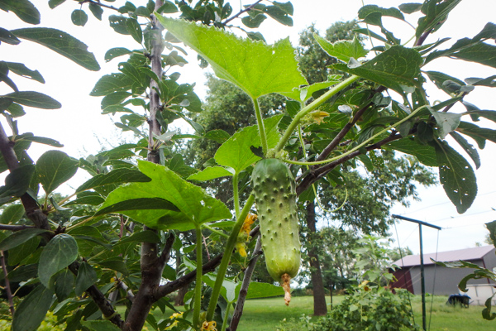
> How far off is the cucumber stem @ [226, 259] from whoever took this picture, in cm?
33.7 cm
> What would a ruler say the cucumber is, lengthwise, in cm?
11.6 cm
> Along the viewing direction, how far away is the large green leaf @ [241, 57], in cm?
30.0 cm
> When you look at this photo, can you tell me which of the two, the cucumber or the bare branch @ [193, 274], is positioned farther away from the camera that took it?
The bare branch
